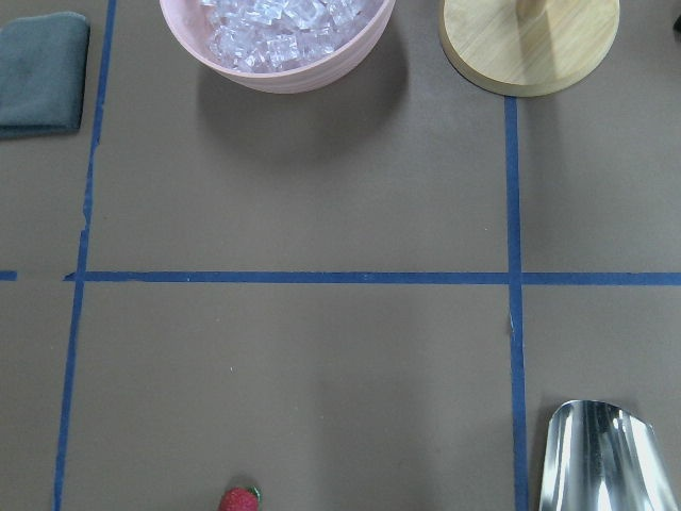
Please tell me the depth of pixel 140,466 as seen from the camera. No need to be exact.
43 cm
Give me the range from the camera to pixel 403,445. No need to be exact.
40 cm
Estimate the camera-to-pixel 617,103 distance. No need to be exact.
41 cm
